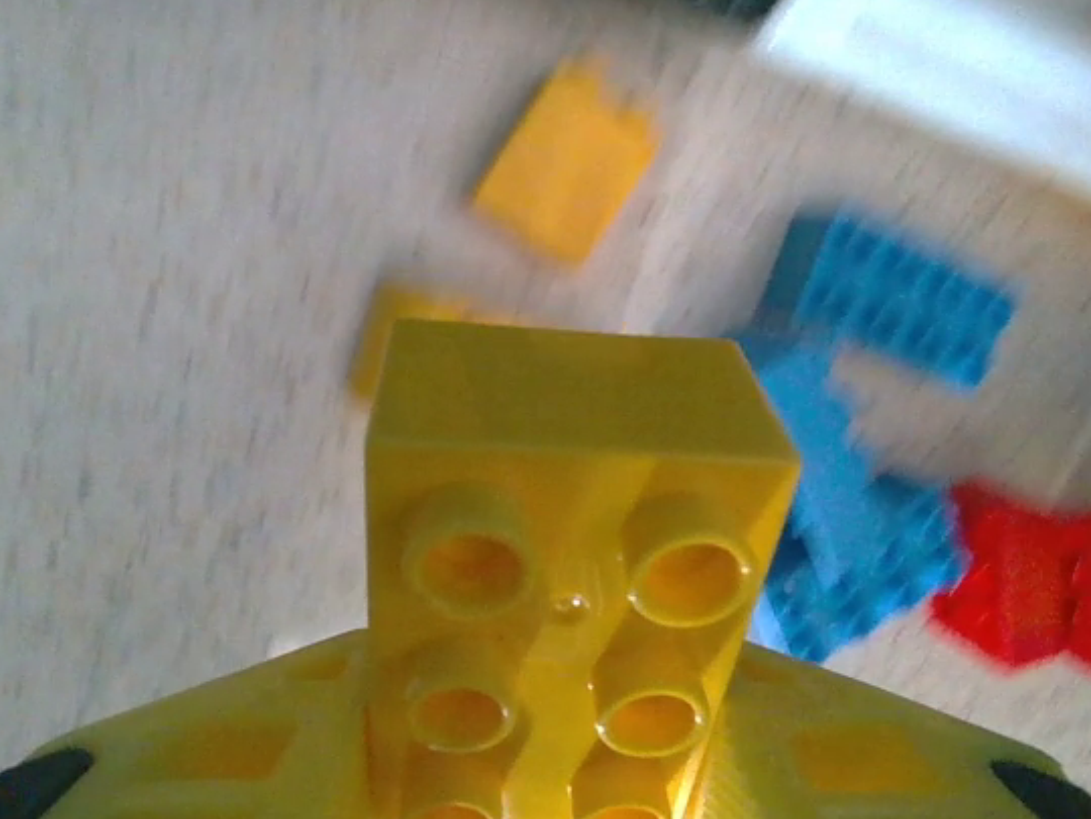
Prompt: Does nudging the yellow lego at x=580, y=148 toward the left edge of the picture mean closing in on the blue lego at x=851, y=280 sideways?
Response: No.

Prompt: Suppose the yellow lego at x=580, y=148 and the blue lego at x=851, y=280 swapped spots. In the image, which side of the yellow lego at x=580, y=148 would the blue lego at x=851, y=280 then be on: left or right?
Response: Left.

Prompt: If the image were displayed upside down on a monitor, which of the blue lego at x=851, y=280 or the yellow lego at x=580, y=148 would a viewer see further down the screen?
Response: The yellow lego.

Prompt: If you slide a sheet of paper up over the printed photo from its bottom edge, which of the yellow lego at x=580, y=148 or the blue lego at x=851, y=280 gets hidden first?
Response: The blue lego.

